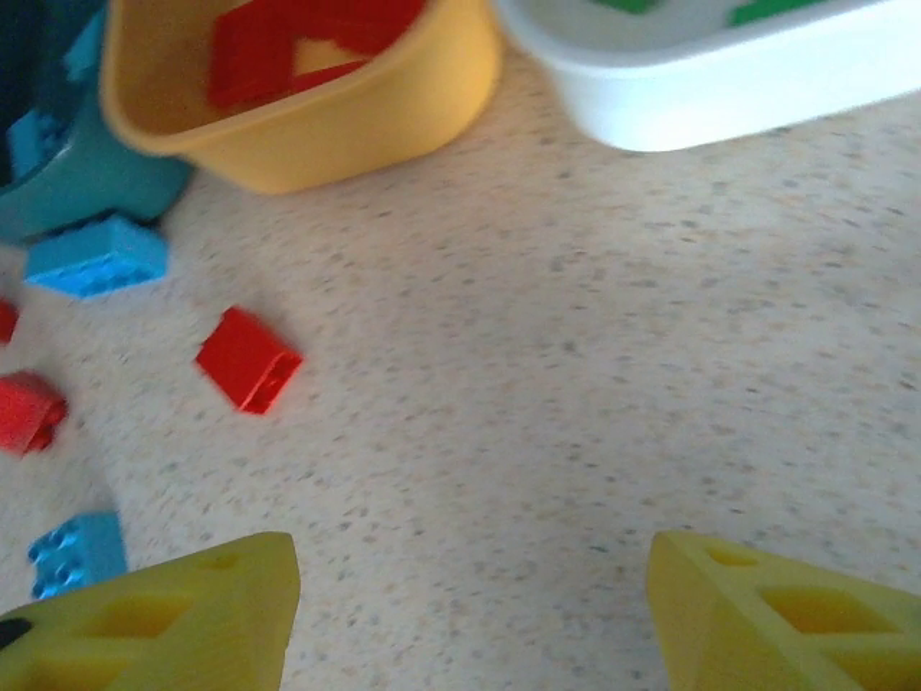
Which vertical rule-of-thirds line is the white rounded plastic tub seen at (x=749, y=88) nearer to: left or right?
[A] right
[B] left

A

Which way does the white rounded plastic tub seen at (x=749, y=88) travel if it's shoved outward, away from the photo's middle, left or right?
[A] right
[B] left

A

